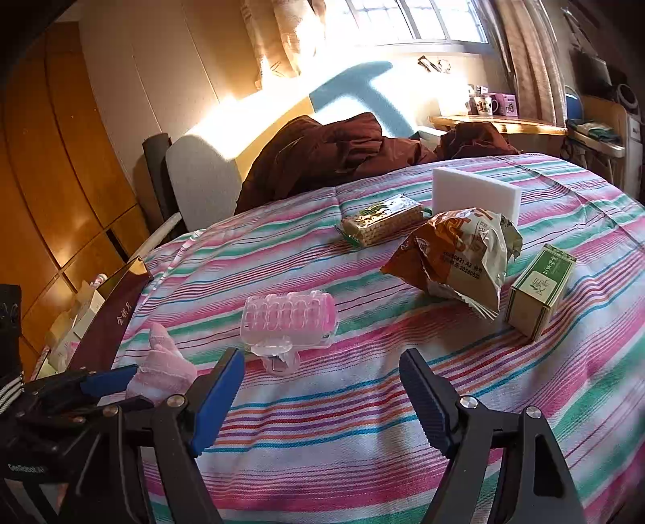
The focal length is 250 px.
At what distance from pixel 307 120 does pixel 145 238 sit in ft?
4.380

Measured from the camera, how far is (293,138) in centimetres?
43.0

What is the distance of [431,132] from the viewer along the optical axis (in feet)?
2.277

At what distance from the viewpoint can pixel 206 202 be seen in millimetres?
980

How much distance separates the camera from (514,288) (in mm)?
111

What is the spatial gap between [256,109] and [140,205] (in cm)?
102.8

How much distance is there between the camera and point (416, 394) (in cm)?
8.8

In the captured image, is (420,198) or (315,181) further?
(315,181)

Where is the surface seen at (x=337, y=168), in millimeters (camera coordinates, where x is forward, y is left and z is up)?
(396, -27, 199)

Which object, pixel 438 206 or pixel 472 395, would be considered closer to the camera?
pixel 472 395

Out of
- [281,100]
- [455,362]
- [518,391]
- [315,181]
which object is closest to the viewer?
[518,391]

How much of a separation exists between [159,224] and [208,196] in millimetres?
642

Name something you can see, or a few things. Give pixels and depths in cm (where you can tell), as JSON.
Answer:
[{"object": "pink hair roller", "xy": [290, 318], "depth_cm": 15.8}, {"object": "white sponge block", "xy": [475, 194], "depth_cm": 18.2}, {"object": "green box", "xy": [537, 292]}, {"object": "dark red box", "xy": [108, 322]}, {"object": "cracker pack", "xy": [381, 219], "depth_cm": 24.8}, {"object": "orange snack bag", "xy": [459, 258], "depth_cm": 13.1}]

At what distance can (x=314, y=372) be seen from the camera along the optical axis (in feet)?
0.488

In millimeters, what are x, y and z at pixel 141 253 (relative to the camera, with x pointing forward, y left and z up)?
(752, 677, 112)

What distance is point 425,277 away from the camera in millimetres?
162

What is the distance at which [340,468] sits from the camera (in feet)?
0.310

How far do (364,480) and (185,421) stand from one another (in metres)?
0.082
